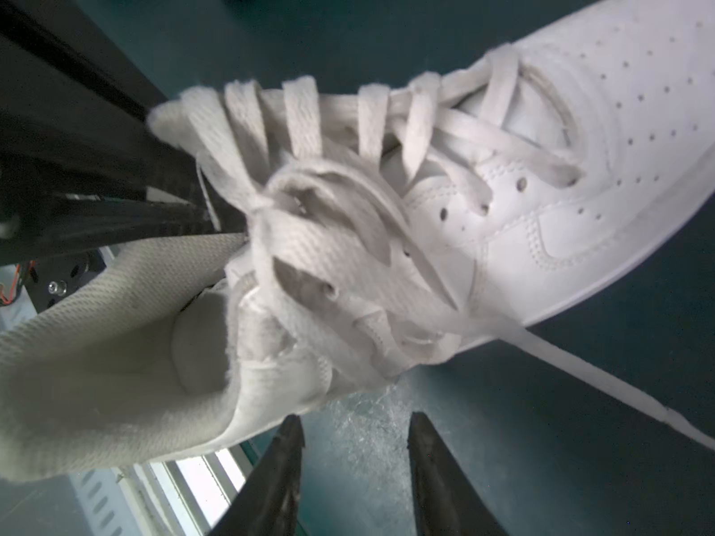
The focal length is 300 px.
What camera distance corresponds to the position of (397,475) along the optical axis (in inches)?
6.49

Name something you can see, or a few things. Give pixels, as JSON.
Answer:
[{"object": "smooth pale insole", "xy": [199, 343]}]

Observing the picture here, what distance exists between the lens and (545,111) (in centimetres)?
9.4

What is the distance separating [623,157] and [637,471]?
0.13 metres

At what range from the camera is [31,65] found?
0.05 meters

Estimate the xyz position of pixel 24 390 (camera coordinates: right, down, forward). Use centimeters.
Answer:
(-10.0, 3.4, 8.5)

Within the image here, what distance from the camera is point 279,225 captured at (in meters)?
0.07

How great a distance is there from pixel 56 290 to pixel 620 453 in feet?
1.28

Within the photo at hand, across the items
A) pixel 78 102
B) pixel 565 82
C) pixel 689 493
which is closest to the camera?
pixel 78 102

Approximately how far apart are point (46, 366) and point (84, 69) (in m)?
0.09

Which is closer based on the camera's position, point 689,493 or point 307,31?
point 689,493

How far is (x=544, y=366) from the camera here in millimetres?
153

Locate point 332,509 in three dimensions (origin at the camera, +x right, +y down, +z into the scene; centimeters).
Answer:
(-1.5, 12.8, 17.2)

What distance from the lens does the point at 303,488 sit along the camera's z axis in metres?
0.18

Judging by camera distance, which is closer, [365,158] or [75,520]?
[365,158]

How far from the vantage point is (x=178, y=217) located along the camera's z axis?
0.281ft

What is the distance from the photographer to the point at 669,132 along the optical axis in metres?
0.10
